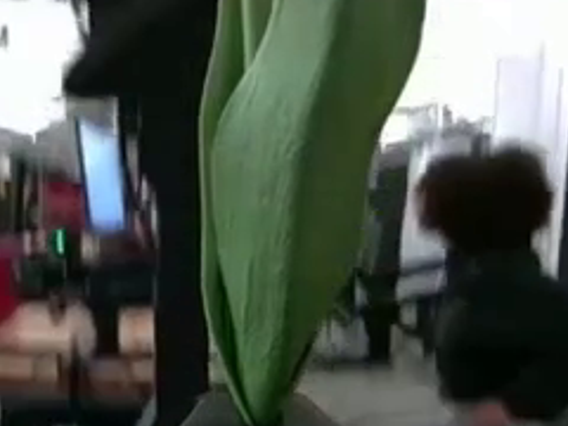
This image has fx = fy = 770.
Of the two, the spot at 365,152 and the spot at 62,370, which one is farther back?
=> The spot at 62,370.
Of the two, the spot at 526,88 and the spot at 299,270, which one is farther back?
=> The spot at 526,88.
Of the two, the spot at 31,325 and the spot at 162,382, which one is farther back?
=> The spot at 31,325.
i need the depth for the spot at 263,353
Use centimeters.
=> 9.6cm.
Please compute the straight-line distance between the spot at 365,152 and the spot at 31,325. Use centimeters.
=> 183.4cm.
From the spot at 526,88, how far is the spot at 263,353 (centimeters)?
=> 460.5cm.
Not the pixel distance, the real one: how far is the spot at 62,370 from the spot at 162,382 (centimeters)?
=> 107.9cm.
